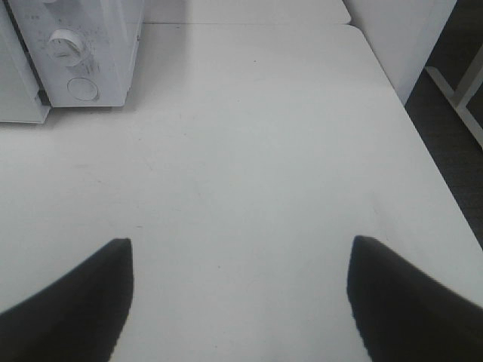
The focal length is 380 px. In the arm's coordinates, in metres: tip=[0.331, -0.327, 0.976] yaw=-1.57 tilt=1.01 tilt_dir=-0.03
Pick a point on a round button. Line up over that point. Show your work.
Round button: pixel (83, 88)
Where the gripper would land: below the picture
Gap right in the picture ≈ -0.180 m
Gap up in the picture ≈ 0.318 m
Picture right, in the arm's axes = (cos(yaw), sin(yaw)) = (cos(-1.57), sin(-1.57)) = (0.001, -1.000)
Picture up, in the arm's axes = (-sin(yaw), cos(yaw)) = (1.000, 0.001)
Move = gap right × picture right + gap up × picture up = -0.180 × (0.001, -1.000) + 0.318 × (1.000, 0.001) = (0.318, 0.180) m
Target = tip + move = (0.331, -0.327) + (0.318, 0.180) = (0.649, -0.147) m
Length of the move = √(0.318² + 0.180²) = 0.365 m
Lined up already (within 0.02 m)? 0.365 ≥ 0.02, so no
